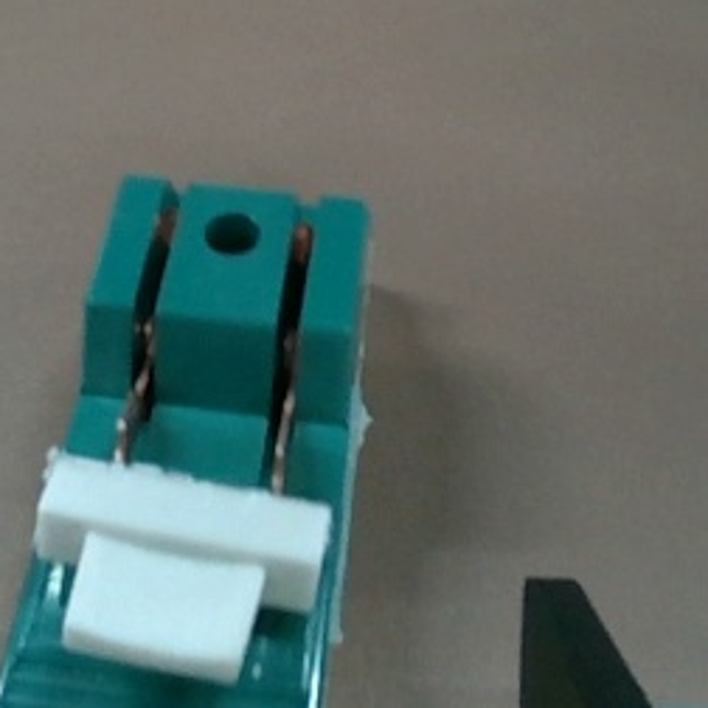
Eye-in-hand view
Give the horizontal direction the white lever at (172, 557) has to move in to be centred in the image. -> right
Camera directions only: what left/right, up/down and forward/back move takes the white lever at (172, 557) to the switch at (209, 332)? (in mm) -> 3 mm to the right / 26 mm up / 23 mm forward
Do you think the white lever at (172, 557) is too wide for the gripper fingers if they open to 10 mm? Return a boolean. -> true
